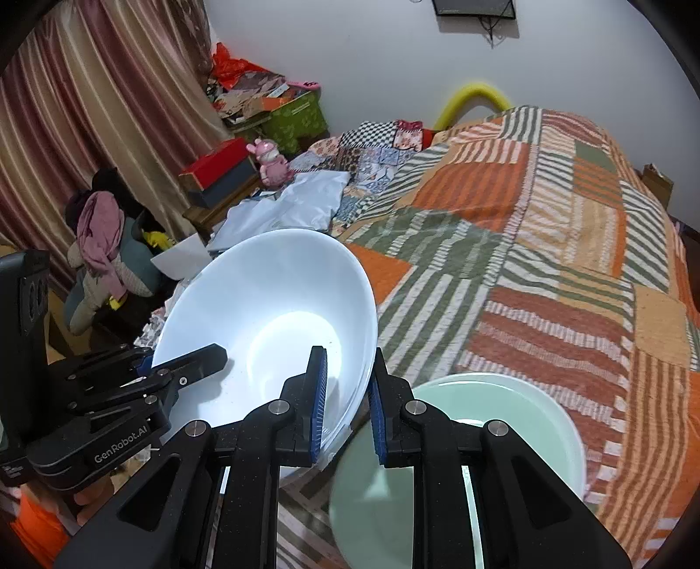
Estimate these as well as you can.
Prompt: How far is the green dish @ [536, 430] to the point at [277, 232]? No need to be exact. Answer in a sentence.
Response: From the green dish @ [536, 430] to the point at [277, 232] it is 23 centimetres.

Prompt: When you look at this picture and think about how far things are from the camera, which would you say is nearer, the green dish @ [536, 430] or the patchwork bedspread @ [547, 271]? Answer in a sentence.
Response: Between the patchwork bedspread @ [547, 271] and the green dish @ [536, 430], the nearer to the camera turns out to be the green dish.

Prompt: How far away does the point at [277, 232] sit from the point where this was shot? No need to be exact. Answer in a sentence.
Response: From where the picture was taken, the point at [277, 232] is about 16 centimetres away.

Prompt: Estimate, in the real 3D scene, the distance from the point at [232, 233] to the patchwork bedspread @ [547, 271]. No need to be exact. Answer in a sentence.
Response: The point at [232, 233] and the patchwork bedspread @ [547, 271] are 78 centimetres apart.

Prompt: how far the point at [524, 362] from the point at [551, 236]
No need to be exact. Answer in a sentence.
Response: The straight-line distance between the point at [524, 362] and the point at [551, 236] is 23 centimetres.

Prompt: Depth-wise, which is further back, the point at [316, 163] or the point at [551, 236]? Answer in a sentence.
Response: As for the point at [316, 163] and the point at [551, 236], the farther away is the point at [316, 163].

